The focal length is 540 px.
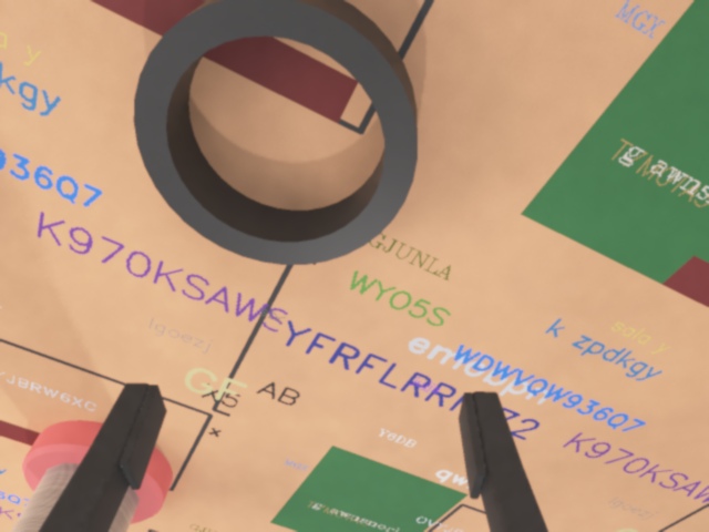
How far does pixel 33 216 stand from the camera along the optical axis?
24.3 centimetres

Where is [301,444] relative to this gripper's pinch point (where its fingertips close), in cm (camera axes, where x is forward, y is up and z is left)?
(19.7, -7.6, 2.2)

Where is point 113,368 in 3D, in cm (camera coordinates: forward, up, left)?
(30.2, -5.7, 13.4)

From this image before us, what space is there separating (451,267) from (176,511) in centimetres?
28.9

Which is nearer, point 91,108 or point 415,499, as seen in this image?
point 91,108

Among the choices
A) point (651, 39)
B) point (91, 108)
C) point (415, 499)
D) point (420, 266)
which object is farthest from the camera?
point (415, 499)

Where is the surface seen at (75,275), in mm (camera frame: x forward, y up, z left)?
(263, -5, 135)

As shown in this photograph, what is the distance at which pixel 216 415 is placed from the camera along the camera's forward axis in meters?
0.320

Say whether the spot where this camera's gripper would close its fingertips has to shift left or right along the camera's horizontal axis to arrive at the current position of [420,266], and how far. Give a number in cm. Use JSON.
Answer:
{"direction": "right", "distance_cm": 4.0}

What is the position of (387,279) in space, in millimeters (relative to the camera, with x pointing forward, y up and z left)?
(248, -6, -15)

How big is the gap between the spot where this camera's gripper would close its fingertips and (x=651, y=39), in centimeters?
15.9

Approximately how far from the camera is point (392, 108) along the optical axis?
0.574 feet

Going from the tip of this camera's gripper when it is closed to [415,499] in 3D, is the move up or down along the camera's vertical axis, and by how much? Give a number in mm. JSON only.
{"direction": "down", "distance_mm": 120}

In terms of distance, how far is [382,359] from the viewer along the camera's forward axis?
28.0cm

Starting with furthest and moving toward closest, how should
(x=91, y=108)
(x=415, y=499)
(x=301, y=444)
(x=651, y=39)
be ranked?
(x=415, y=499) → (x=301, y=444) → (x=91, y=108) → (x=651, y=39)

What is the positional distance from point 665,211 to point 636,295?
0.044 m

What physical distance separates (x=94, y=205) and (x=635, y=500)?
1.147 ft

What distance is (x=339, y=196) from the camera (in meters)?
0.224

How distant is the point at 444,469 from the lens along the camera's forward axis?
333 millimetres

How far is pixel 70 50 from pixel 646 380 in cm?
29.5

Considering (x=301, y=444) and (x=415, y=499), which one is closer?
(x=301, y=444)

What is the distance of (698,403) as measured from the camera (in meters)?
0.280

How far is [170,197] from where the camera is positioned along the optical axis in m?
0.203

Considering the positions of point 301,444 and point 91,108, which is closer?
point 91,108

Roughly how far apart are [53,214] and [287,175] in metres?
0.110

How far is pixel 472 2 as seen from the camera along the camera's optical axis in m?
0.176

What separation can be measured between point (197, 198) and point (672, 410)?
0.261 m
